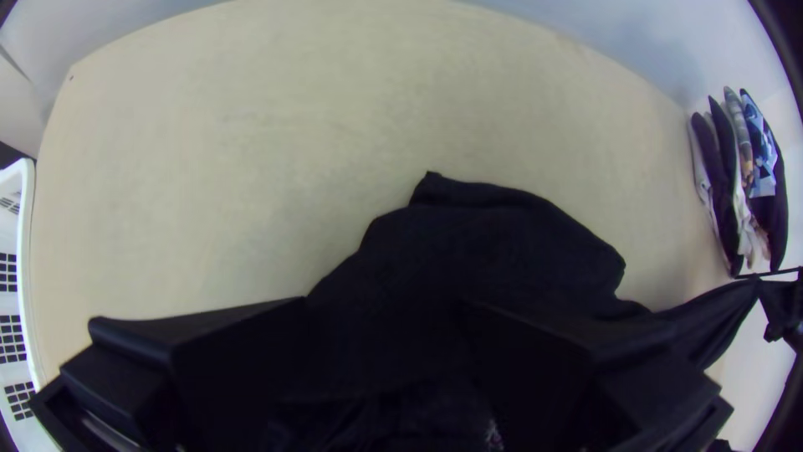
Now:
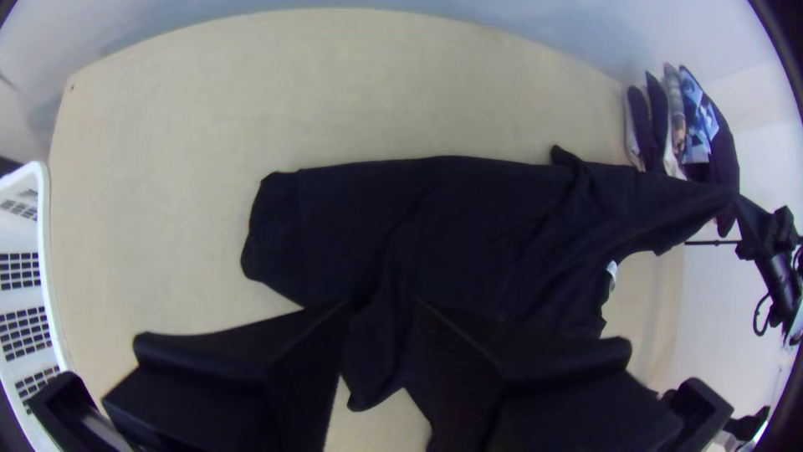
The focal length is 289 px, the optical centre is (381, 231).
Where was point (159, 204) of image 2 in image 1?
[140, 233]
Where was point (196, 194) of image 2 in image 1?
[188, 224]
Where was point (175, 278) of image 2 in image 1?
hidden
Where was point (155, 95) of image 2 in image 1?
[152, 87]
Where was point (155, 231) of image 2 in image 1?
[135, 270]
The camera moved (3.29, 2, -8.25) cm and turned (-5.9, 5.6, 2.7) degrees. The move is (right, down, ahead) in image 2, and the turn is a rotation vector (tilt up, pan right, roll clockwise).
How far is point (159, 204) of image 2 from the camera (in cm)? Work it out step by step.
Match in image 1: (140, 233)
Lens distortion: too large to triangulate
Estimated depth ~ 20.8 cm
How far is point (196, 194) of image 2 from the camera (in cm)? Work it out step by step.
Match in image 1: (188, 224)
Lens distortion: too large to triangulate
Estimated depth ~ 21.7 cm
